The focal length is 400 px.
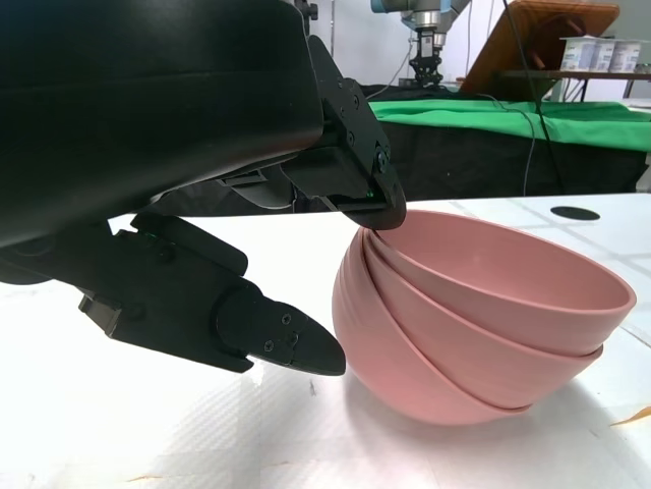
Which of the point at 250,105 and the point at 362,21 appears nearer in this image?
the point at 250,105

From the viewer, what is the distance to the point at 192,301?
11.3 cm

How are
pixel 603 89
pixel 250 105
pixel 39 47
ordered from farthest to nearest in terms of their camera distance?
pixel 603 89
pixel 250 105
pixel 39 47

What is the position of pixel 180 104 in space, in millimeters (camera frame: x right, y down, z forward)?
(-26, -24, 69)

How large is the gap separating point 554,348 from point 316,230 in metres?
0.347

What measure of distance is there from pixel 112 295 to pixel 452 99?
1101 millimetres

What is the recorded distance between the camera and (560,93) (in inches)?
40.41

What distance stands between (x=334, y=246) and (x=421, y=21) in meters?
0.944

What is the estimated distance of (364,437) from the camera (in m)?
0.198

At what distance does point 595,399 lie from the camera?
22.2cm

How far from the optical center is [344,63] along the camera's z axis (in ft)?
6.179

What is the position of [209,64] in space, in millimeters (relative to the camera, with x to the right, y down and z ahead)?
(-22, -33, 73)

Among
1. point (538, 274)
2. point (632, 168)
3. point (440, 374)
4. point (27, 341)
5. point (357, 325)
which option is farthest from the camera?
point (632, 168)

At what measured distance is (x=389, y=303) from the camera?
158 millimetres

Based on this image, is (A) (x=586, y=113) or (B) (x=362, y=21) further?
(B) (x=362, y=21)

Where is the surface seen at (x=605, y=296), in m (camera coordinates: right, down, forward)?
(0.113, 0.022, 0.165)

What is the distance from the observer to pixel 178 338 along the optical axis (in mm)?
110

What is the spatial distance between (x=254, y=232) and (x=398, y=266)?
12.96 inches

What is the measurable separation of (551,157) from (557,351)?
0.769 meters

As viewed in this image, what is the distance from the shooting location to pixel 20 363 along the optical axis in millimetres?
245

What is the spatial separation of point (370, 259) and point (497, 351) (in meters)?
0.059

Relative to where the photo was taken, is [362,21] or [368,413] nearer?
[368,413]

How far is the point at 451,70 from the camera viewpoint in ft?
5.602
